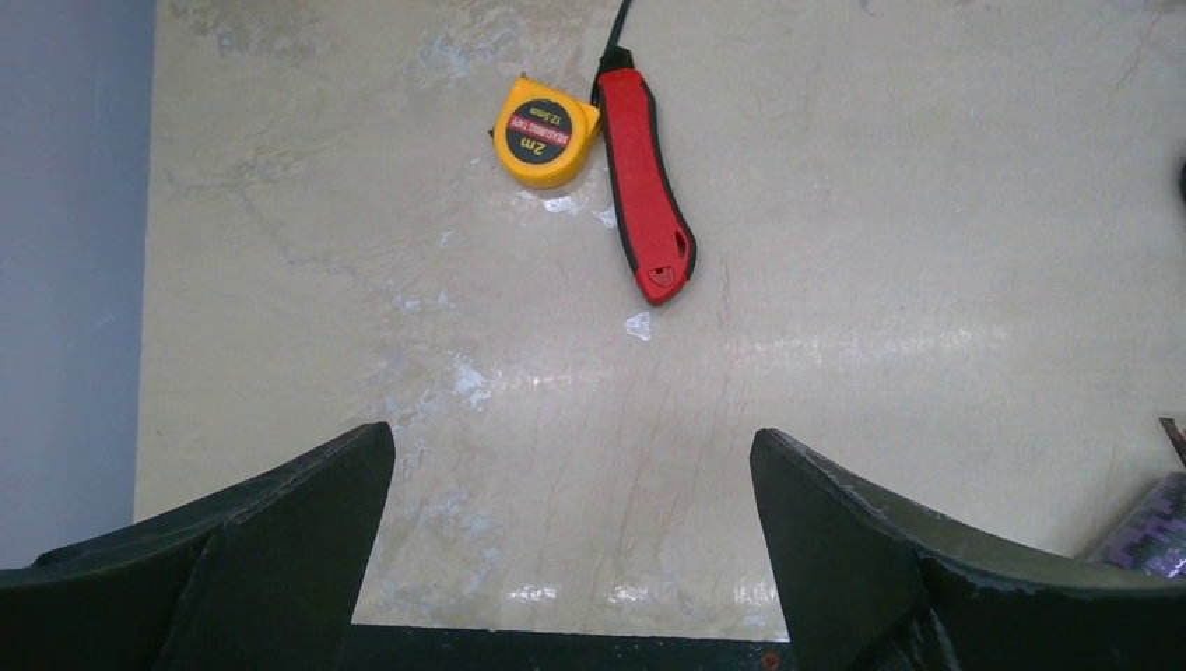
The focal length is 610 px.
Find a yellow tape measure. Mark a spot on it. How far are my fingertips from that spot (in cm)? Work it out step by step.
Where the fingertips would meet: pixel (570, 438), depth: about 14.8 cm
Yellow tape measure: pixel (546, 129), depth: about 35.6 cm
Forward = object depth - fingertip depth = 35.6 - 14.8 = 20.8 cm
Right of the fingertips: about -2.5 cm
Down from the fingertips: about -14.8 cm
Straight-line distance = sqrt(forward^2 + right^2 + down^2) = sqrt(20.8^2 + (-2.5)^2 + (-14.8)^2) = 25.7 cm
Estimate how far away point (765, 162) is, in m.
0.36
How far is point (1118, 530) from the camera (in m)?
0.31
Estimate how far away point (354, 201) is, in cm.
39.2
